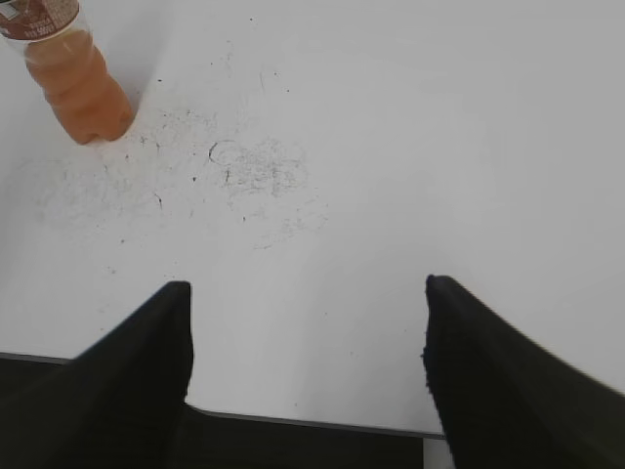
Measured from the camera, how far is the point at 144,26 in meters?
0.538

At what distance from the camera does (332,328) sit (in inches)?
13.28

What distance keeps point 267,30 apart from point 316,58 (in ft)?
0.239

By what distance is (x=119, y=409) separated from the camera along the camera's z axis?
3.03 inches

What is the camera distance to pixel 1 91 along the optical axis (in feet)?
1.597

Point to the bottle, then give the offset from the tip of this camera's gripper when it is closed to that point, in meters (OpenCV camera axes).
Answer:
(73, 77), offset (-0.184, -0.132, 0.251)

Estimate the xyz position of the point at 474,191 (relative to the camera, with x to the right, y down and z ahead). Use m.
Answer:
(0.132, -0.020, 0.397)

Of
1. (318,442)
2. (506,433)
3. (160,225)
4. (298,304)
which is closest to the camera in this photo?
(506,433)

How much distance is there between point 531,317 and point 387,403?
0.119 m

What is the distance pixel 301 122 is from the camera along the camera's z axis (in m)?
0.451

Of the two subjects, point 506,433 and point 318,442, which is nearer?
point 506,433

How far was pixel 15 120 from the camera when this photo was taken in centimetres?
46.3

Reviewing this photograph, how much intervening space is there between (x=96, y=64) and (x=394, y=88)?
0.265 m

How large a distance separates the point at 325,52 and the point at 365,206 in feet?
0.656

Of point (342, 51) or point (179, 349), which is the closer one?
point (179, 349)

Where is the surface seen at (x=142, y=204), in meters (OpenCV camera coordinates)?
(-0.145, -0.010, 0.403)

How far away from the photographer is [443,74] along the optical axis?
1.563ft

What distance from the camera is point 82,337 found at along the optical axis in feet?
1.115
